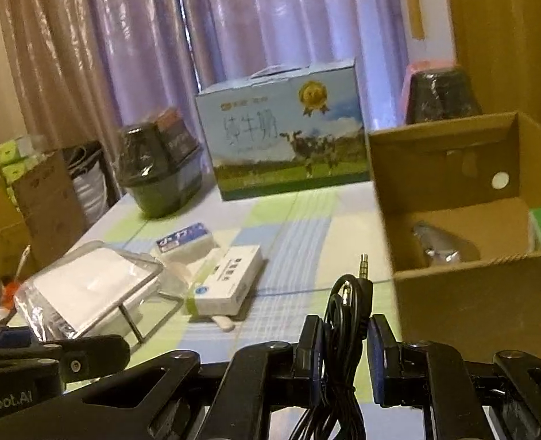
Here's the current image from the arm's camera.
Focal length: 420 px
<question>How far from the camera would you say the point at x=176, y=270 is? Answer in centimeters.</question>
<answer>Roughly 57.6cm</answer>
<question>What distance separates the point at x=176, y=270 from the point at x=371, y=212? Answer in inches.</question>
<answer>Roughly 11.7in</answer>
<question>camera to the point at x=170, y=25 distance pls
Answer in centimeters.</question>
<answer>Roughly 159.8cm</answer>
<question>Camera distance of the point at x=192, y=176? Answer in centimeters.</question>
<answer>Roughly 84.4cm</answer>
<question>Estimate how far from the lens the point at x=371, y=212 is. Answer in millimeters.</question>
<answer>Roughly 631mm</answer>
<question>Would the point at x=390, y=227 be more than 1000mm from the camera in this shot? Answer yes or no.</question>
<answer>No</answer>
